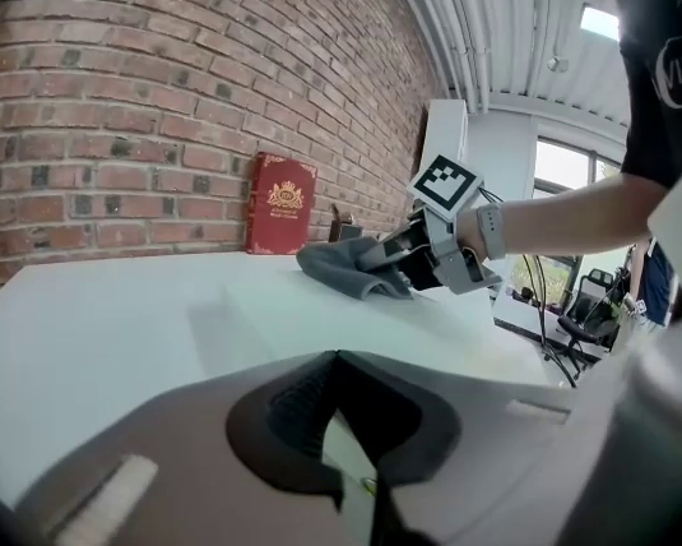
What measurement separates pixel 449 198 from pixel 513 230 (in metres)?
0.081

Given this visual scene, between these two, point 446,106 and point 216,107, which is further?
point 446,106

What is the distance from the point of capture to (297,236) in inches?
22.13

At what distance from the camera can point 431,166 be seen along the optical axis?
0.622ft

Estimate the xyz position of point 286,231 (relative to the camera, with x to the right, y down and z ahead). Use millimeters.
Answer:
(-159, -119, 534)

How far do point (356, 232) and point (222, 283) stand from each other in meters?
0.462

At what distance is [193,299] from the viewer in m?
0.247

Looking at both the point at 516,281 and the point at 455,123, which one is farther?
the point at 516,281

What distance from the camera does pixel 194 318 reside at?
212 mm

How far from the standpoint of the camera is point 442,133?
1118 millimetres

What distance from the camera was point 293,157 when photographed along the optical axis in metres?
0.533

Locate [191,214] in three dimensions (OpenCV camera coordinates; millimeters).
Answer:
(-352, -132, 371)

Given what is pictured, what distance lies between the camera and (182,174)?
1.050 feet

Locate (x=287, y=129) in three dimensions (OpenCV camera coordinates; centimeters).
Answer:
(-16.0, -42.8, 47.4)

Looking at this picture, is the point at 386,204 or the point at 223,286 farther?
the point at 386,204

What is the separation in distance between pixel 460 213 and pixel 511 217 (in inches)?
2.26

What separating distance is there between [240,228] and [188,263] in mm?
180

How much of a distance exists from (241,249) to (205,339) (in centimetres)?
37.8

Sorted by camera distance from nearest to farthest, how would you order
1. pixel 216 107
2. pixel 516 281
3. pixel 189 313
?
pixel 189 313 < pixel 216 107 < pixel 516 281

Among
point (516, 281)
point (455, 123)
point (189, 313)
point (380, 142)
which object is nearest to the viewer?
point (189, 313)

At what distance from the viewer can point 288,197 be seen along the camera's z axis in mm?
501

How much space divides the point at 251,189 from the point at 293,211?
132 millimetres

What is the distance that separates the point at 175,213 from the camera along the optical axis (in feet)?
1.114
